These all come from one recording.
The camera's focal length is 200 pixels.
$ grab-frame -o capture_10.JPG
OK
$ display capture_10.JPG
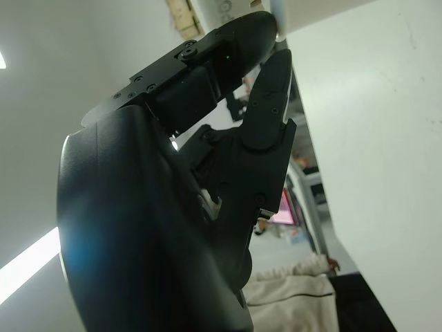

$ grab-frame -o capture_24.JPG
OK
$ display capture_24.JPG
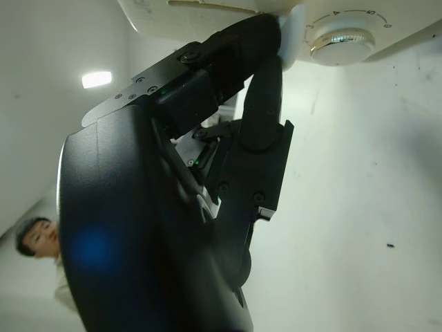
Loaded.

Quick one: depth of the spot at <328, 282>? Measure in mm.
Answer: 95 mm
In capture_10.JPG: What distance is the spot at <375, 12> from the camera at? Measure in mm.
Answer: 172 mm
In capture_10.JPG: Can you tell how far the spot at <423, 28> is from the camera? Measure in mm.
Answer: 131 mm
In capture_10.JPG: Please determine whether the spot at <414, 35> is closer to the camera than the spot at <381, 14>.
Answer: Yes
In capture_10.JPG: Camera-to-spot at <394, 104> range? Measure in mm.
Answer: 190 mm
